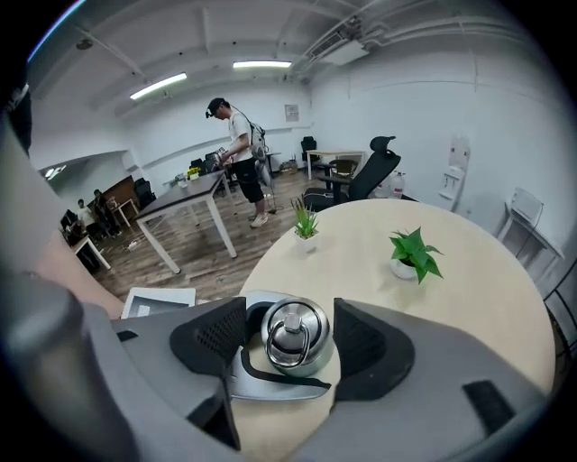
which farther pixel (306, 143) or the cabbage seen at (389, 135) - not in view
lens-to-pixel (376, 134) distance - 2.06 m
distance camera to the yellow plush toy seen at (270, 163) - yellow plush toy not visible
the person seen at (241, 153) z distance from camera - 1.30 m
